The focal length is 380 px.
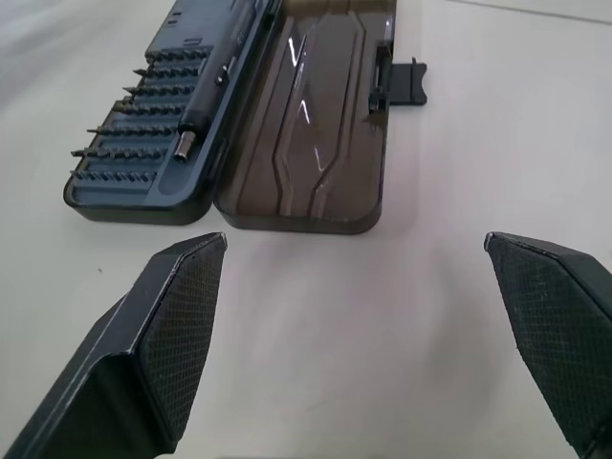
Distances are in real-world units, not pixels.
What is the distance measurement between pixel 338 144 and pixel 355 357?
102 mm

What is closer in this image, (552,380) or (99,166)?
(552,380)

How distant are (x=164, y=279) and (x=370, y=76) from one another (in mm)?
177

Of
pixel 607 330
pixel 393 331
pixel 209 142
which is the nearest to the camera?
pixel 607 330

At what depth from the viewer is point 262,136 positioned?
202 millimetres

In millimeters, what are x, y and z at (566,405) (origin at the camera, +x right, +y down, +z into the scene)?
(50, 33, 70)

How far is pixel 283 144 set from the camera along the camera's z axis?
19.5cm

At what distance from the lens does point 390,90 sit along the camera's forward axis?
0.203 metres

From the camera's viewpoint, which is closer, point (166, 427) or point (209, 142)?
point (166, 427)

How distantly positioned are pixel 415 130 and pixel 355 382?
12.4cm

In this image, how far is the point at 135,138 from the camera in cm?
20.6

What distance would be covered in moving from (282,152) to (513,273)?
5.06 inches

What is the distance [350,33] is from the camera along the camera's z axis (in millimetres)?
233

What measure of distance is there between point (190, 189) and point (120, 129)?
70mm

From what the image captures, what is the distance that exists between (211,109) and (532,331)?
174mm

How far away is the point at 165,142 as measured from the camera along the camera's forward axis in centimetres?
19.8

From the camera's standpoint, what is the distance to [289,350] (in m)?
0.141

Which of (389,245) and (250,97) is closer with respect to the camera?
(389,245)

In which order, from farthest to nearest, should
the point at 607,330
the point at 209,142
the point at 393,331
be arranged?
the point at 209,142
the point at 393,331
the point at 607,330

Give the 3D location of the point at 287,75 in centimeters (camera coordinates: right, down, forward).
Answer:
(-0.8, -9.2, 22.5)

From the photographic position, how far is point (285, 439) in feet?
0.409

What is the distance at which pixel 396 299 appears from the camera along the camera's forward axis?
14.4 cm

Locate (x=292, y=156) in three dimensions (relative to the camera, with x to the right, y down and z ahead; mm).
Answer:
(-5, -37, 189)
